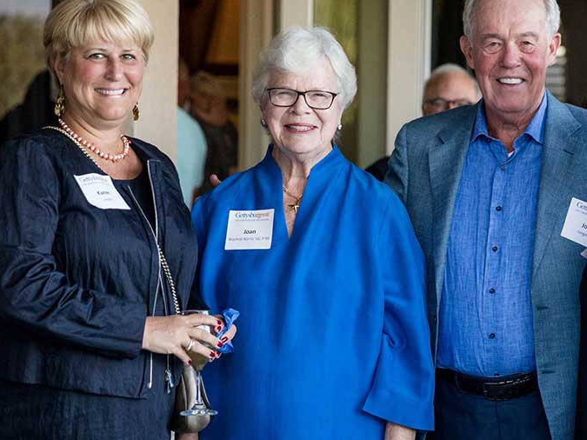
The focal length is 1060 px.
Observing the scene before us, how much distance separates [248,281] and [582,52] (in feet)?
17.3

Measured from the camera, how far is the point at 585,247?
263cm

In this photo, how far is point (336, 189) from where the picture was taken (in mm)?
2672

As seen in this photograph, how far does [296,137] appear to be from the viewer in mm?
2633

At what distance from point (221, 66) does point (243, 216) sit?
6669 mm

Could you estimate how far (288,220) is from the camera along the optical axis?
2.68 meters

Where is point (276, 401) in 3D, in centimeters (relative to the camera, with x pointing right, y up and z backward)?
(-4, -43, -253)

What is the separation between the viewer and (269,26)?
21.0 feet

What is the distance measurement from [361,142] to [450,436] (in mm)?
3597

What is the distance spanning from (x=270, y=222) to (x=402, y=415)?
0.58m

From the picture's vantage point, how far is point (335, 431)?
2536 mm

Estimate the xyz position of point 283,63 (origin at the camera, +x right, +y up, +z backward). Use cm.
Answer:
(-3, 39, -263)

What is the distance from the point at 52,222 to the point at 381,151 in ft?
12.9

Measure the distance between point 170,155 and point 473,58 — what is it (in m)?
2.05

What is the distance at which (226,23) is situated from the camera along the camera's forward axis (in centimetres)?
931

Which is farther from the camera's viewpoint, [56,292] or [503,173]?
[503,173]

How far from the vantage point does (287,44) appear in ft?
8.71

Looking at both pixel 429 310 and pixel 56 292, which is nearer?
pixel 56 292

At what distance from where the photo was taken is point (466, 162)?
112 inches

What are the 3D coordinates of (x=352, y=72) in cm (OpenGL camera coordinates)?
(15, 38, -272)
